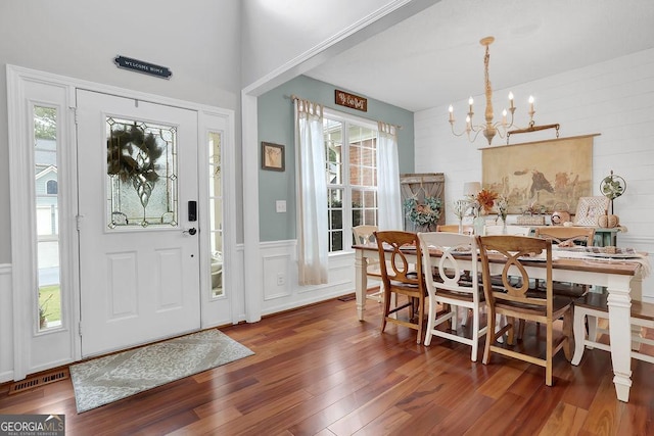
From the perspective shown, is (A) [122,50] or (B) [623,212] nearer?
(A) [122,50]

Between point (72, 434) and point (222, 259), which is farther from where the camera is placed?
point (222, 259)

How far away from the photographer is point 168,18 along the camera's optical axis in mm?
3029

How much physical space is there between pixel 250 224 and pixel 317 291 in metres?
1.34

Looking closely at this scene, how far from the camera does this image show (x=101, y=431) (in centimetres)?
180

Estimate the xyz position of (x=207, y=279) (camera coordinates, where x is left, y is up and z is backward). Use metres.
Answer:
(1.16, -0.60, -3.33)

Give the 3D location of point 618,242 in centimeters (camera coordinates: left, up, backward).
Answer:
(-341, -29, -398)

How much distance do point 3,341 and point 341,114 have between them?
4075mm

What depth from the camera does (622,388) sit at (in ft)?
6.52

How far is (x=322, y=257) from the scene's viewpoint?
419 centimetres

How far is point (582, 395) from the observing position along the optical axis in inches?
80.7

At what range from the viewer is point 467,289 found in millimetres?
2619

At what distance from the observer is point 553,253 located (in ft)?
8.76

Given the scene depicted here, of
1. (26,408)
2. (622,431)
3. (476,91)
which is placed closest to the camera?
(622,431)

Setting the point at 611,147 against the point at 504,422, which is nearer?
the point at 504,422

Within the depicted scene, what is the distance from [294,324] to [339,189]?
204 centimetres

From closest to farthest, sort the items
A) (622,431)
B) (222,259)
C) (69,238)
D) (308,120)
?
1. (622,431)
2. (69,238)
3. (222,259)
4. (308,120)

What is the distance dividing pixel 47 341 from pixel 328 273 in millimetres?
2835

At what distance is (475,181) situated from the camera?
205 inches

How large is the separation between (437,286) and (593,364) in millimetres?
1170

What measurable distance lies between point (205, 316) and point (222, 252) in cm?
63

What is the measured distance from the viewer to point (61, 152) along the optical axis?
2.55 m

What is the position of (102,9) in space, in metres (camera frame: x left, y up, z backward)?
(1.78, 1.65, -2.70)
